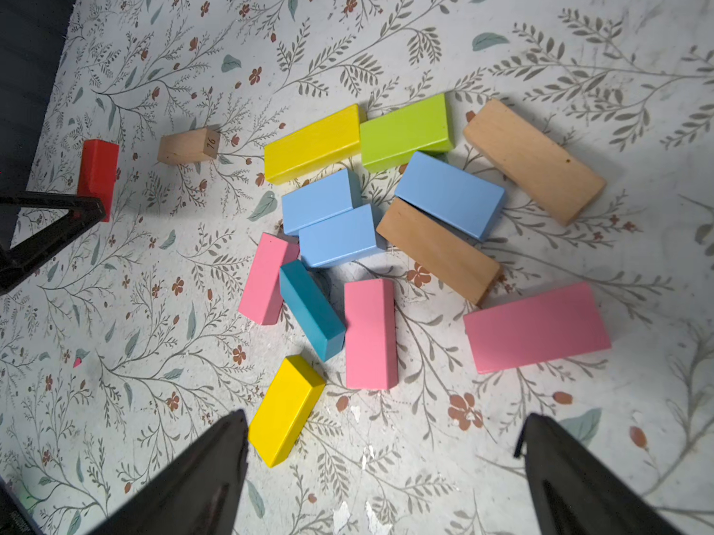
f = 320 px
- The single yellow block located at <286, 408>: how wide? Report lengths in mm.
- 33 mm.
